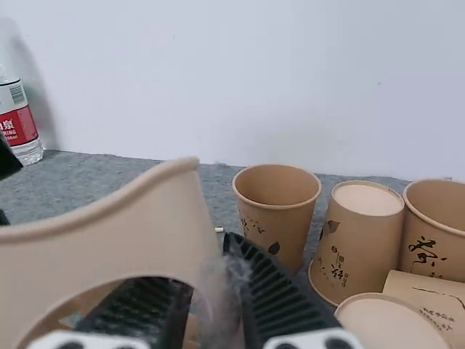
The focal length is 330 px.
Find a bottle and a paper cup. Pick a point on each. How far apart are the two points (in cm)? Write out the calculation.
Bottle: pixel (18, 127), depth ≈ 48.5 cm
Paper cup: pixel (277, 194), depth ≈ 31.2 cm
Difference across the image ≈ 37.2 cm
Depth difference = 48.5 − 31.2 = 17.3 cm
Distance = √(difference across the image² + depth difference²) = √(37.2² + 17.3²) = 41.0 cm
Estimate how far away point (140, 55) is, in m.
0.45
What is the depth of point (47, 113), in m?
0.53
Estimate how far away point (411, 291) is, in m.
0.21
